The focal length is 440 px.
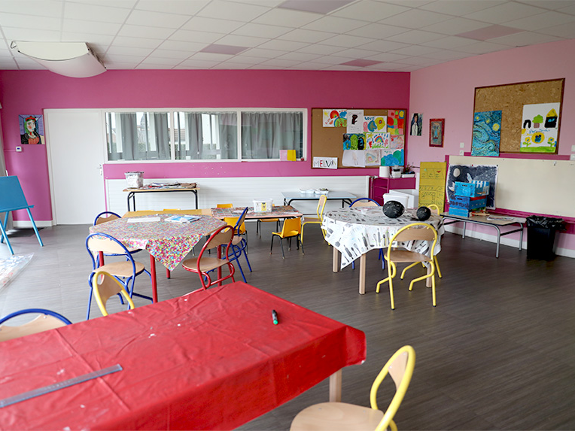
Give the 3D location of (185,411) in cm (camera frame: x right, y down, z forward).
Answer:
(-36, 70, 154)

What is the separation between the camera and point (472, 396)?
2.77 metres

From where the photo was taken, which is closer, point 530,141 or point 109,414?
point 109,414

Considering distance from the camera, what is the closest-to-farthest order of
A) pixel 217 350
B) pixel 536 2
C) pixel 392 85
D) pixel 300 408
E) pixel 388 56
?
pixel 217 350
pixel 300 408
pixel 536 2
pixel 388 56
pixel 392 85

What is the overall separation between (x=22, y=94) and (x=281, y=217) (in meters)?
5.62

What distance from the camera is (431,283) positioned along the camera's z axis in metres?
4.78

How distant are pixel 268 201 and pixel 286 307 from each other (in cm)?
350

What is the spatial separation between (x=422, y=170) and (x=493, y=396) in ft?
18.0

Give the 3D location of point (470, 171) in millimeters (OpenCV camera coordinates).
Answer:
(3026, -725, 7311)

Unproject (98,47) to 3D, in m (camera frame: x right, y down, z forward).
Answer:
(-2.67, -2.37, 6.07)

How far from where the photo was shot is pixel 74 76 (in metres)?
7.34

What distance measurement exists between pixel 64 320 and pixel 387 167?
7213mm

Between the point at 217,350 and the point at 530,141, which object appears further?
the point at 530,141

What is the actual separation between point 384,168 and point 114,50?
16.8ft

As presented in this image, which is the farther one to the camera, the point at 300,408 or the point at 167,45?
the point at 167,45

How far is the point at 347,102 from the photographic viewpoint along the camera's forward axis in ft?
28.5

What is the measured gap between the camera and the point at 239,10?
4.59 metres

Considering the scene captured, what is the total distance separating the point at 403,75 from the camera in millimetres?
8770

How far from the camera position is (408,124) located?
891cm

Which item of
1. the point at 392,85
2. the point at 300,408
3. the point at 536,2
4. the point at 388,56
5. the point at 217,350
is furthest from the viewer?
the point at 392,85

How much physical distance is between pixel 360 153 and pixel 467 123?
7.15 ft

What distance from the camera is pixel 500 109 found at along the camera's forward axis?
6.76 m

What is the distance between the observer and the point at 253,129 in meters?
8.63
